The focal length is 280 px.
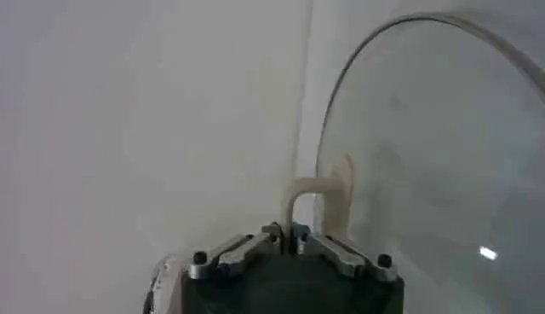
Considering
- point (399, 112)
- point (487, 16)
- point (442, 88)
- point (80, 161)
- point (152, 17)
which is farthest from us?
point (80, 161)

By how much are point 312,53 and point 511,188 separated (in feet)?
1.148

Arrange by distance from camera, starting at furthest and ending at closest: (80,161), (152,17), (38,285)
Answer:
(38,285)
(80,161)
(152,17)

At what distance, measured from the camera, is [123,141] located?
0.460 meters

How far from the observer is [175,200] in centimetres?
49.2

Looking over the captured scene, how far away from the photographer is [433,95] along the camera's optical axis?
17.8 cm

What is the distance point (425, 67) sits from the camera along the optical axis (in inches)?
7.27

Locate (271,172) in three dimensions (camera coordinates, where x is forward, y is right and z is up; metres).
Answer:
(0.495, 0.001, -0.027)

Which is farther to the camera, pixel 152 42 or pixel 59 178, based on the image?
pixel 59 178

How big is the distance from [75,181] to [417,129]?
51.5 centimetres

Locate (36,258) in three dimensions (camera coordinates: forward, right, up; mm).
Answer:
(498, -419, -181)

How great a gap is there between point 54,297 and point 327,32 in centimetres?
65.6

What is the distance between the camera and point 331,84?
13.51 inches

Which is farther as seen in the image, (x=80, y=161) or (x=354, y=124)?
(x=80, y=161)

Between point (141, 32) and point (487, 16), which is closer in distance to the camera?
point (487, 16)

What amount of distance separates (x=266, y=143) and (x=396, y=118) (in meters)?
0.285

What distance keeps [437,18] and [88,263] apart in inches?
24.27

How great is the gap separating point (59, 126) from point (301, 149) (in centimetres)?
39.3

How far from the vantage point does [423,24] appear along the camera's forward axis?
187mm

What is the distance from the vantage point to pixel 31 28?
1.341 ft

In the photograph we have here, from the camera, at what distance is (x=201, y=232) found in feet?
1.679

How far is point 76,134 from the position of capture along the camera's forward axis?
451mm

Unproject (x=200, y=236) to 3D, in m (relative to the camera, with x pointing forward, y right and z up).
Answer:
(0.513, -0.128, -0.145)
